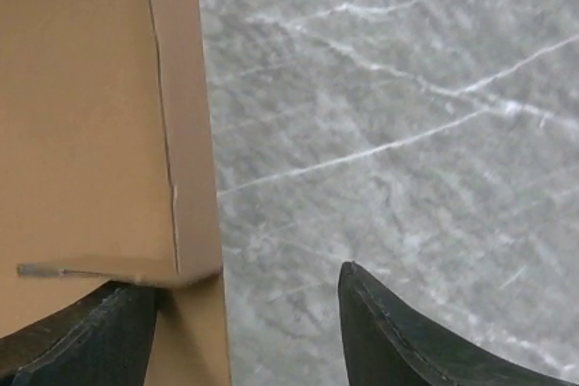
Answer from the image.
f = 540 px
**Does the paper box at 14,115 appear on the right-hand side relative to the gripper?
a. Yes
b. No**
b

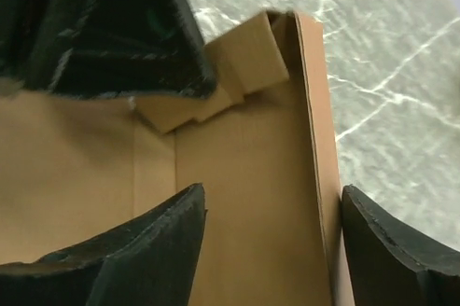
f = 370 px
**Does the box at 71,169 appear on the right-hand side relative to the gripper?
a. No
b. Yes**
a

